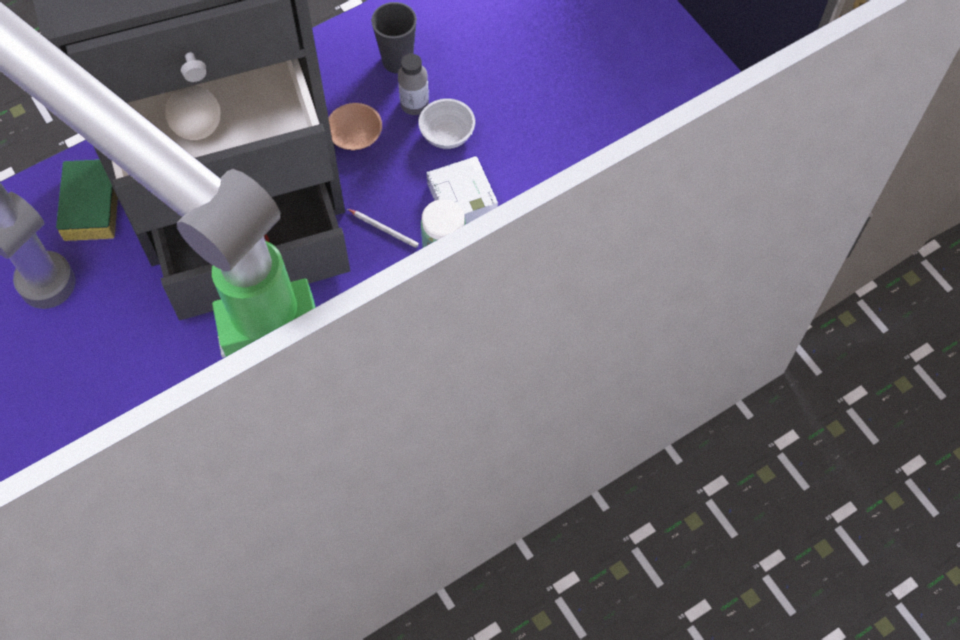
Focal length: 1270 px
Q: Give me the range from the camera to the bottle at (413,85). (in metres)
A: around 1.86 metres
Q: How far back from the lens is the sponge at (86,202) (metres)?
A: around 1.82 metres
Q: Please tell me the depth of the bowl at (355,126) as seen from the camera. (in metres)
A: around 1.91 metres
